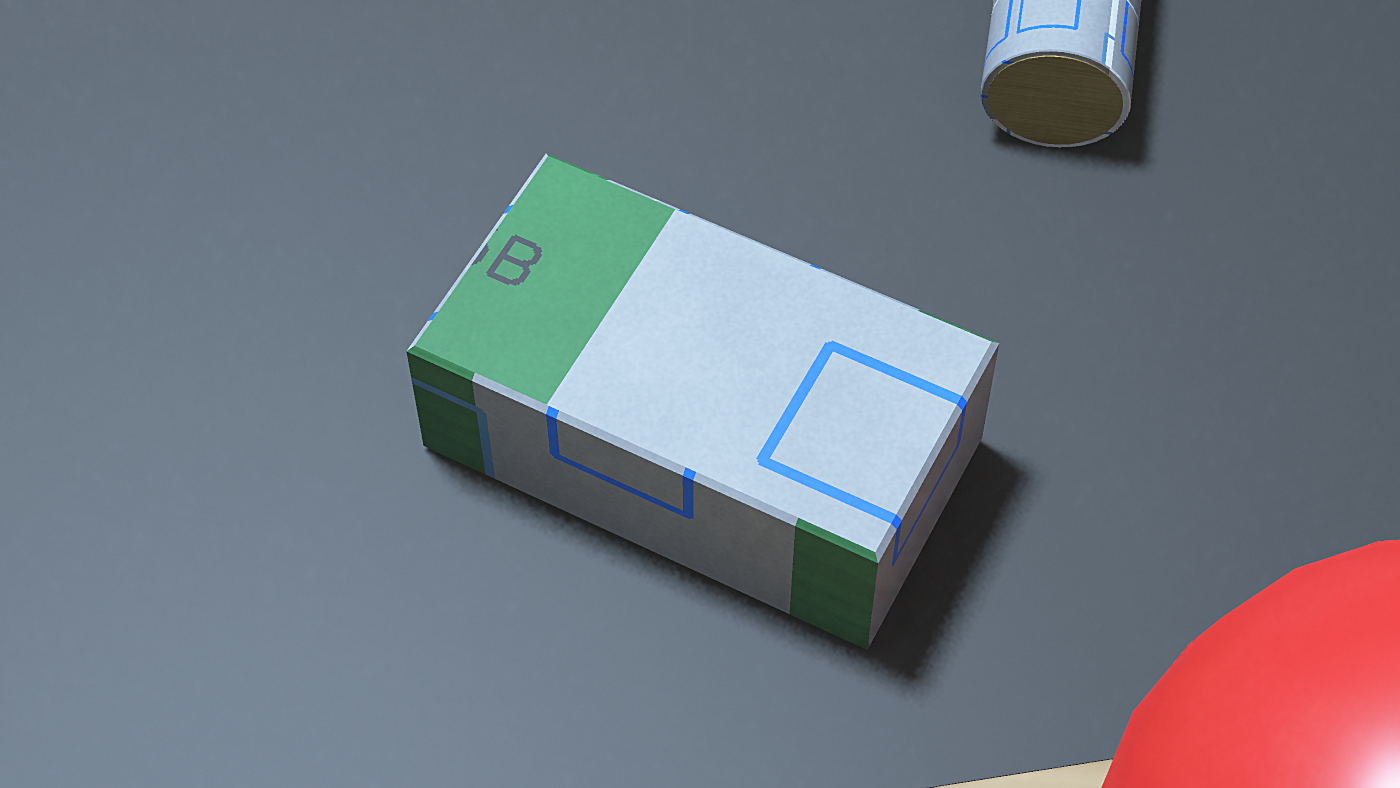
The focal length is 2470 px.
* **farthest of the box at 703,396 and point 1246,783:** box at 703,396
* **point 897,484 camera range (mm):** 297
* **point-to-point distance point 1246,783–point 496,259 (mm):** 125
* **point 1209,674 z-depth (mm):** 246
